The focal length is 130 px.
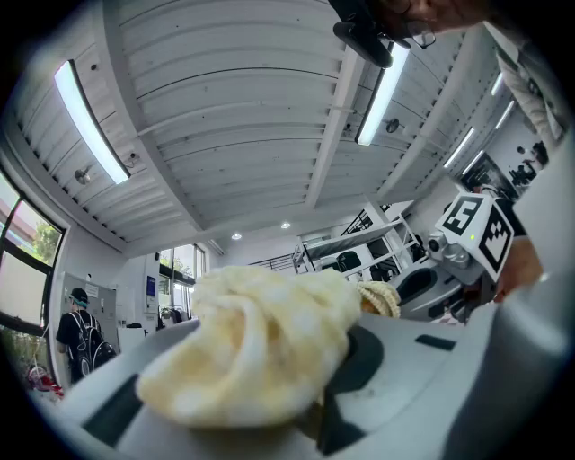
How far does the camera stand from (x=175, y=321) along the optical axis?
8.067 ft

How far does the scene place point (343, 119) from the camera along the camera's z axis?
1.129 meters

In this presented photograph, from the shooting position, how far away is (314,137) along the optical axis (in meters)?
1.453

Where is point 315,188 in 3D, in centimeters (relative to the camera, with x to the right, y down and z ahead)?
(42.6, -64.5, 202.6)

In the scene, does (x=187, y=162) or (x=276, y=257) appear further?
(x=276, y=257)

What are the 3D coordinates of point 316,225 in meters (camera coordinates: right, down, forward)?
(1.957, -0.241, 9.203)

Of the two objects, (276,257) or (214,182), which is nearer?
(214,182)

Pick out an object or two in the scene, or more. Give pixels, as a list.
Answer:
- cloth (260, 345)

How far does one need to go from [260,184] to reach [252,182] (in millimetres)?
114

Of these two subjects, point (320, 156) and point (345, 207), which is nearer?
point (320, 156)

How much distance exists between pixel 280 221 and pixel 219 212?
107.7cm

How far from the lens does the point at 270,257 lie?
26.651ft

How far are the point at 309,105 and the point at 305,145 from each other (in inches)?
18.91

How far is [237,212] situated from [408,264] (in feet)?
10.777

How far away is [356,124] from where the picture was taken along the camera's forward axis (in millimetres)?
1366

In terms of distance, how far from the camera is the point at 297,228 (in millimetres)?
9021

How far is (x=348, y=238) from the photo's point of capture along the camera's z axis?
5.538 feet

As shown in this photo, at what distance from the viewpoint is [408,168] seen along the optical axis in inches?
82.65
